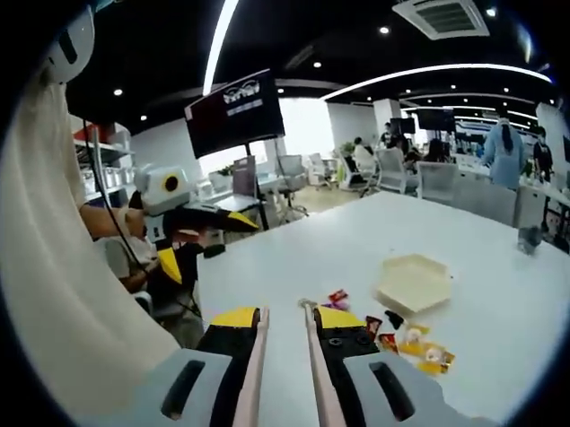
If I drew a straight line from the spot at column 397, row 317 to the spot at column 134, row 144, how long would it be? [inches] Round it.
217 inches
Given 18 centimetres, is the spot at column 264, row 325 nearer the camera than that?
Yep
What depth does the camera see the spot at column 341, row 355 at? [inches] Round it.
2 inches
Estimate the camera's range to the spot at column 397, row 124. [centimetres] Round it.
314 centimetres
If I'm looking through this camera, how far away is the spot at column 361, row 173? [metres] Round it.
2.58 metres
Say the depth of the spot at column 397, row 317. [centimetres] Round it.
30 centimetres
